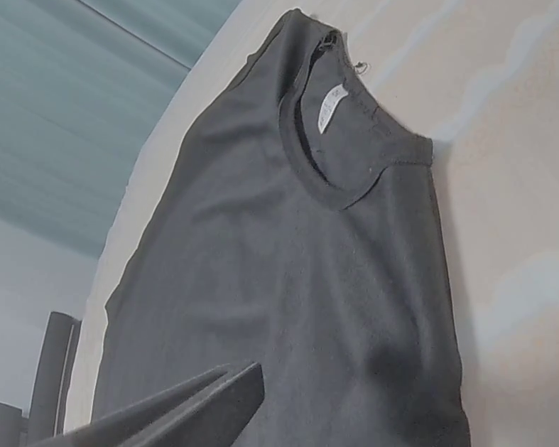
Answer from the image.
Question: So how far is the spot at pixel (511, 411) from the spot at pixel (506, 8) (cm)?
Answer: Around 16.9 cm

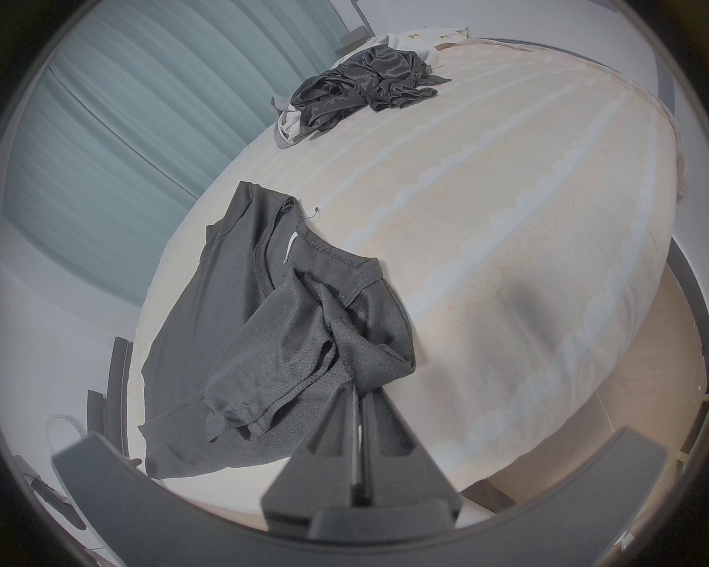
Question: So how far is the spot at pixel (204, 151) from the spot at pixel (478, 295) (cm)?
Answer: Around 174.7 cm

